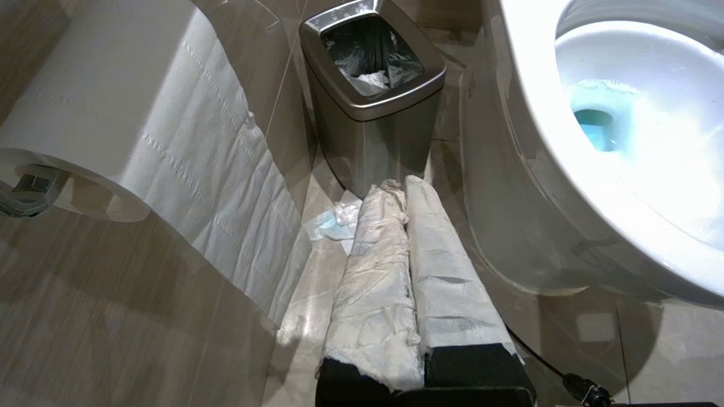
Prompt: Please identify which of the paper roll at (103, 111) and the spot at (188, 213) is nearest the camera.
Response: the paper roll at (103, 111)

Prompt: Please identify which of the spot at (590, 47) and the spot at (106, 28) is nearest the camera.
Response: the spot at (106, 28)

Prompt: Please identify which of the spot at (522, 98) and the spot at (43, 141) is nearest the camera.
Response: the spot at (43, 141)

